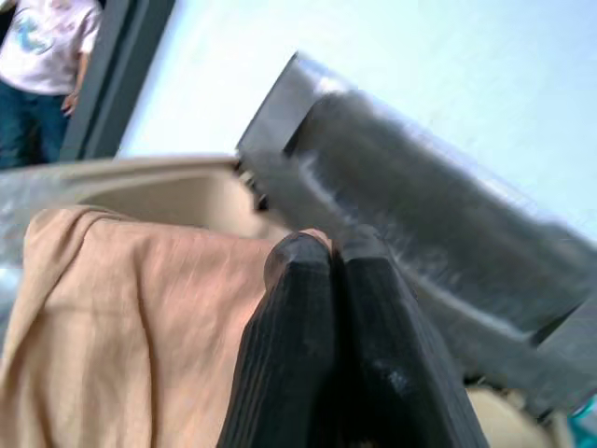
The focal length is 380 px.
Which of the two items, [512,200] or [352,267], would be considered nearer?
[352,267]

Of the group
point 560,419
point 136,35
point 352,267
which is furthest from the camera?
point 136,35

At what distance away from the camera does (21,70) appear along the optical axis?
105.8 cm

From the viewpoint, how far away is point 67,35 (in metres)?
1.061

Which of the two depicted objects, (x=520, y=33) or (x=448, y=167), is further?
(x=520, y=33)

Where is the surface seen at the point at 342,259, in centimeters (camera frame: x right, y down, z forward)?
(0.9, 0.8, 7.5)

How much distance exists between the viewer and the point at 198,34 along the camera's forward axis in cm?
66.3

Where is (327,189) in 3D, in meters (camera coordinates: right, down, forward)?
(0.030, -0.033, 0.411)

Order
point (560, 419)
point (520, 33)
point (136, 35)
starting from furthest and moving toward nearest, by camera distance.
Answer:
1. point (136, 35)
2. point (520, 33)
3. point (560, 419)

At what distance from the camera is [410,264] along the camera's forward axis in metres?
0.387

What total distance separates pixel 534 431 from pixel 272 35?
61.7 cm

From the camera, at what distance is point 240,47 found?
2.076ft

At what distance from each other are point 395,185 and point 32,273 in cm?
31.7

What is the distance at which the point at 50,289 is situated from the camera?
0.567 ft

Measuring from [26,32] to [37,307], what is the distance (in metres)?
1.188

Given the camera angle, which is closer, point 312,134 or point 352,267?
point 352,267

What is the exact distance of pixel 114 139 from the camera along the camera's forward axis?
782 millimetres

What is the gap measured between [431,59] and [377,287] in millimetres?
558

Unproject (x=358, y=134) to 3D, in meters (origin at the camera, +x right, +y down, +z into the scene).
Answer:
(0.062, -0.091, 0.401)

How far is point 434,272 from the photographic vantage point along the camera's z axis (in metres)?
0.379

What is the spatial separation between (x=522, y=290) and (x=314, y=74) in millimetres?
303

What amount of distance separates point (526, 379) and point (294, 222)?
0.268 metres

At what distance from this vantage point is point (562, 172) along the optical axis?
0.485 meters
